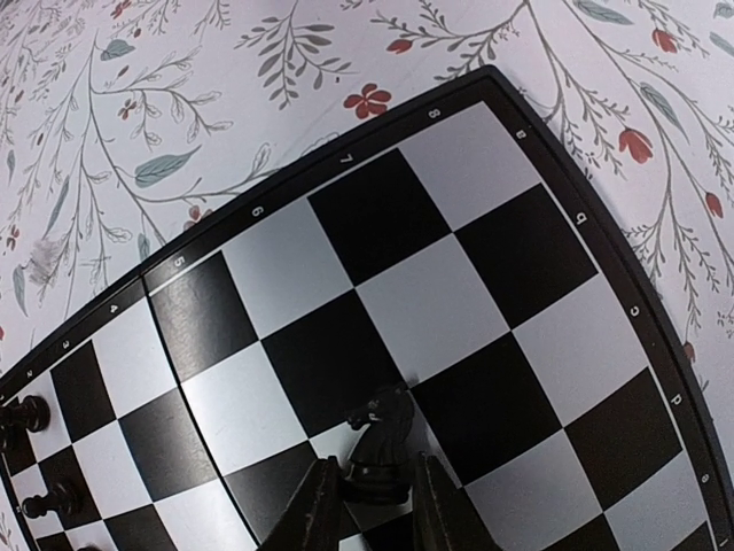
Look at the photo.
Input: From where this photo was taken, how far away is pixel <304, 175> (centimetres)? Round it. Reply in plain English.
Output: Pixel <304, 175> appears at a camera distance of 12 centimetres.
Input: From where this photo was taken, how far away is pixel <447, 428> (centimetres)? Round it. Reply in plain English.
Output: Pixel <447, 428> appears at a camera distance of 10 centimetres.
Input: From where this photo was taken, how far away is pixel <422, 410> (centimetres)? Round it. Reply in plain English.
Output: Pixel <422, 410> appears at a camera distance of 10 centimetres.
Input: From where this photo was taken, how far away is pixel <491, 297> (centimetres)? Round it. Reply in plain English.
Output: Pixel <491, 297> appears at a camera distance of 10 centimetres.
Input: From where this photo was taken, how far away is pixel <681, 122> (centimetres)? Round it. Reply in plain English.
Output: Pixel <681, 122> appears at a camera distance of 12 centimetres.
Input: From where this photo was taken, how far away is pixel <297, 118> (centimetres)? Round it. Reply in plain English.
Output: Pixel <297, 118> appears at a camera distance of 14 centimetres.
